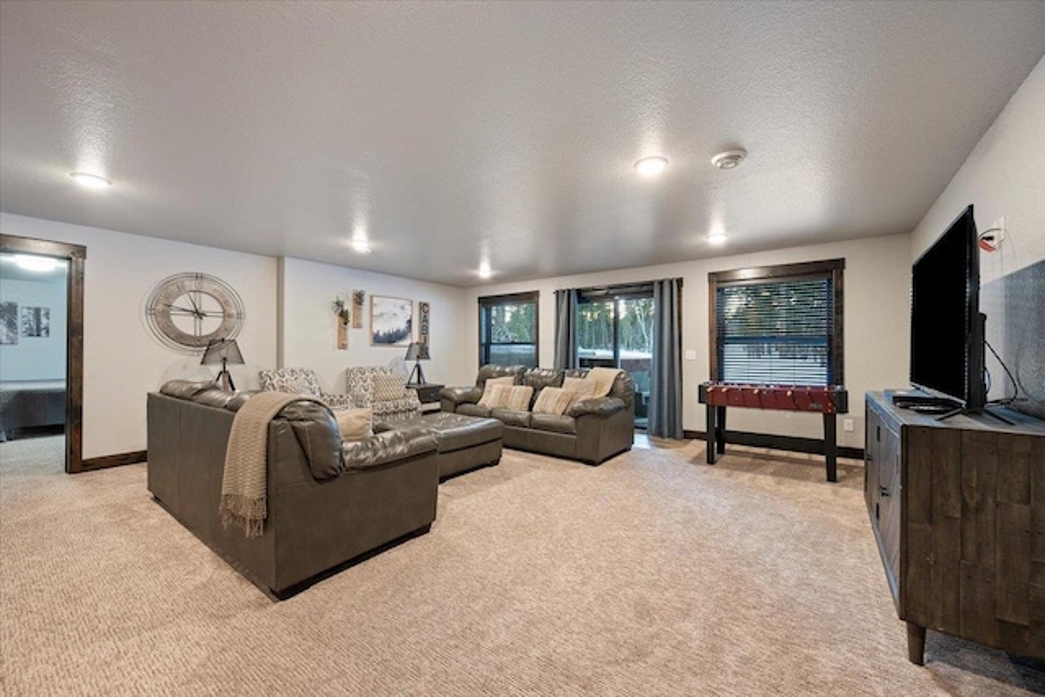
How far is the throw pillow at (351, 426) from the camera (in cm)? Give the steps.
Edges: (334, 414), (372, 414)
True span ≈ 23.9 cm
Span in the image = 372 - 334 = 38 px
Focal length ≈ 430 px
Distance = focal length × true span / span in the image = 430 × 23.9 / 38 = 270.4 cm
